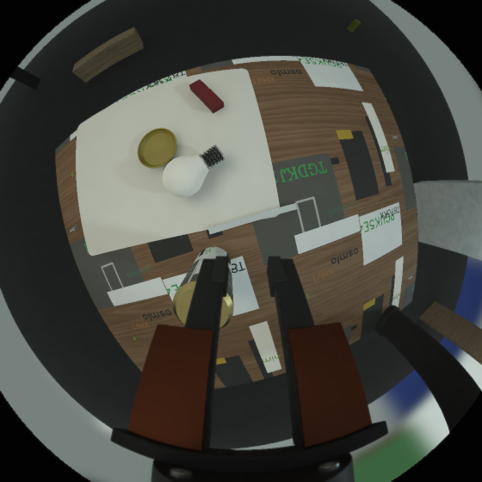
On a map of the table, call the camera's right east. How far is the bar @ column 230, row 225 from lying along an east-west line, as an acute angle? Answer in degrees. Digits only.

16

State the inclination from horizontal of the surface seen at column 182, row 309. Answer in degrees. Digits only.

0

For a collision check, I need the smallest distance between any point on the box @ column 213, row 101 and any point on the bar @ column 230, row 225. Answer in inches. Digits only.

6.8

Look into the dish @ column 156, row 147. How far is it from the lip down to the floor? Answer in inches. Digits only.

0.3

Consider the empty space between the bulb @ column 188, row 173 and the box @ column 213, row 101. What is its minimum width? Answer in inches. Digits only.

2.7

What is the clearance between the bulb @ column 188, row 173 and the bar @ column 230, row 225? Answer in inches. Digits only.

2.1

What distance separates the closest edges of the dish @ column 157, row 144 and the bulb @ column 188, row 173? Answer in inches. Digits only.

0.6

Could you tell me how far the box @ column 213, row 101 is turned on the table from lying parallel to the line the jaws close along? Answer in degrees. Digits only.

53

